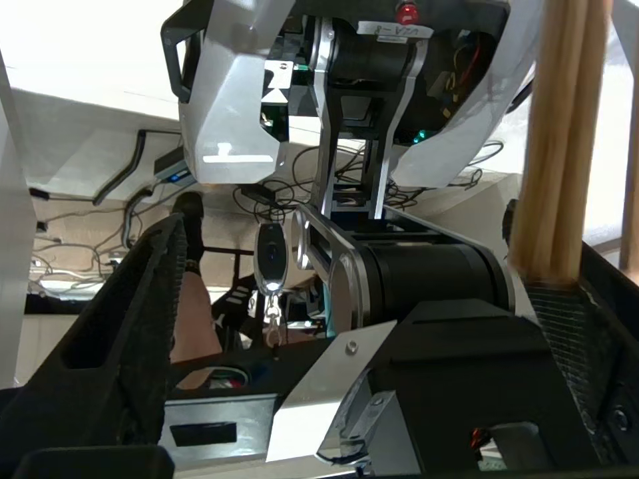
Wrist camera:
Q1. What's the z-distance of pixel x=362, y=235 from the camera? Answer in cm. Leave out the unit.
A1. 54.1

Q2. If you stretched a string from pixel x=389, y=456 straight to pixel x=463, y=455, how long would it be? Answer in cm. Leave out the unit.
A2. 6.6

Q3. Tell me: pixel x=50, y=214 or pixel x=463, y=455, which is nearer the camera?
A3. pixel x=463, y=455

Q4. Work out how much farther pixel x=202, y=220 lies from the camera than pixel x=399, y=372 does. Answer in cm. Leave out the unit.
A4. 112.7

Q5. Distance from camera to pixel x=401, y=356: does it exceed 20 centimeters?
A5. yep

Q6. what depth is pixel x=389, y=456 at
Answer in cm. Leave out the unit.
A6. 36.2

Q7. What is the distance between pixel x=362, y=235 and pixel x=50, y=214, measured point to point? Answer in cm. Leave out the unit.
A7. 135.2

